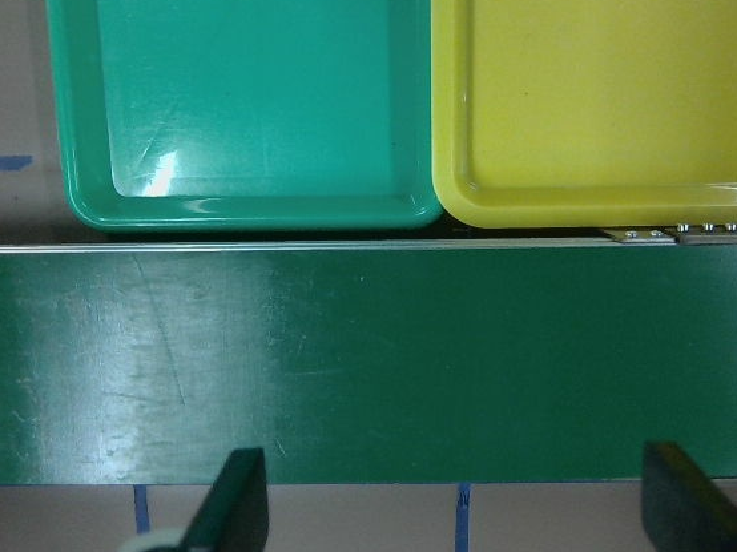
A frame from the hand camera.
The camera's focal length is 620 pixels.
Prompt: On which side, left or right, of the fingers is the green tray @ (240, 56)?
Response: Left

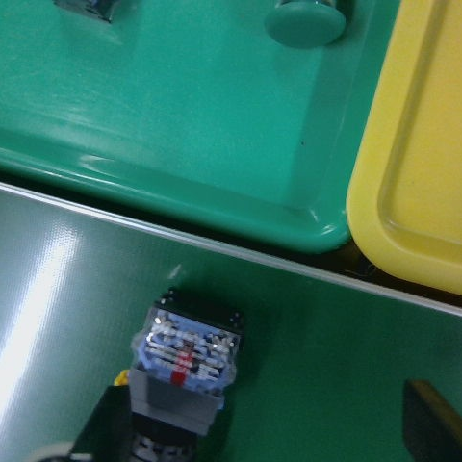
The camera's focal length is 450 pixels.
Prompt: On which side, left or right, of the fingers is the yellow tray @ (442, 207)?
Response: Right

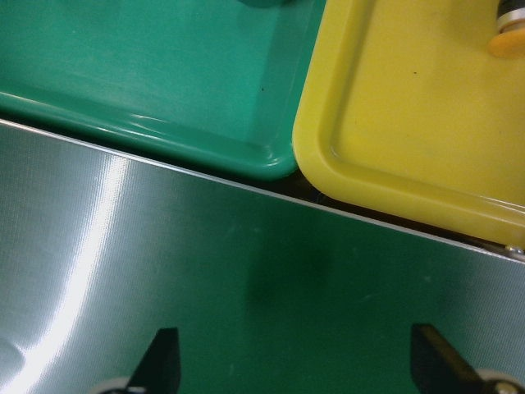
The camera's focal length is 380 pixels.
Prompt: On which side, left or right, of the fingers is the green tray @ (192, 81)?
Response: Left

